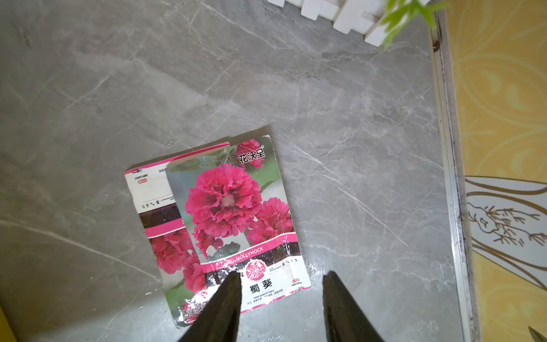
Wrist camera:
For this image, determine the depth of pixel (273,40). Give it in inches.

approx. 7.9 in

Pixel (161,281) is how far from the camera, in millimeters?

approx. 217 mm

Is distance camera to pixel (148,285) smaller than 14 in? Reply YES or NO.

YES

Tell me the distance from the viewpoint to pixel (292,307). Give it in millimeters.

approx. 238 mm

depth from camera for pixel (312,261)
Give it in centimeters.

approx. 23.3 cm

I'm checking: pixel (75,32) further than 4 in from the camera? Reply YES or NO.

YES

